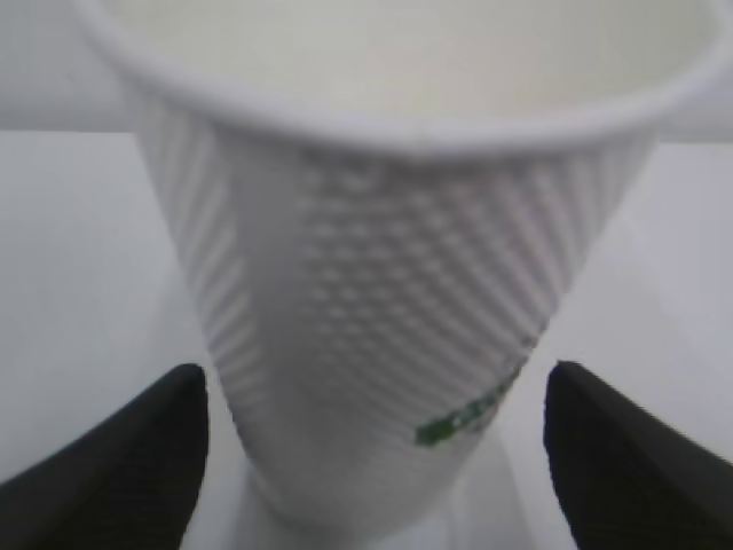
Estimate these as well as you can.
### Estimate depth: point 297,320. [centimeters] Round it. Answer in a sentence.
Point 297,320 sits 7 cm from the camera.

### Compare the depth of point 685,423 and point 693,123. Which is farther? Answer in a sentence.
Between point 685,423 and point 693,123, the one lying at greater depth is point 693,123.

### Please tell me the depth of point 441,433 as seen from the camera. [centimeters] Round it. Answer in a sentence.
Seen from the camera, point 441,433 lies at a depth of 9 cm.

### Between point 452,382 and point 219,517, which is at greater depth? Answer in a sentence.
Of point 452,382 and point 219,517, the one sitting further away is point 219,517.

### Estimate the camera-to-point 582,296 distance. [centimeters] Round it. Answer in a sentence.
Relative to the camera, point 582,296 sits at a depth of 19 cm.

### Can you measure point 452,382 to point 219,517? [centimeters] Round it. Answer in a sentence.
A string stretched from point 452,382 to point 219,517 would measure 8 cm.

